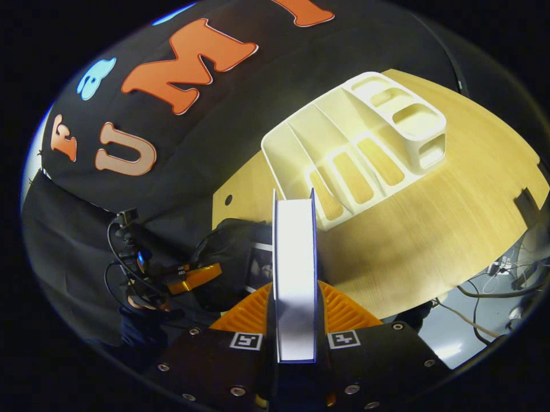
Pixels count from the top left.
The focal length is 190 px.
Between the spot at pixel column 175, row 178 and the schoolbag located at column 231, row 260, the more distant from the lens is the spot at pixel column 175, row 178.
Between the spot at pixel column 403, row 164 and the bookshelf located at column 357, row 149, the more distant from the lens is the bookshelf located at column 357, row 149.
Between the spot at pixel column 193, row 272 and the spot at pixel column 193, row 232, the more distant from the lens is the spot at pixel column 193, row 232.
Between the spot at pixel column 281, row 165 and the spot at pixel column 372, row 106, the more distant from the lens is the spot at pixel column 281, row 165.
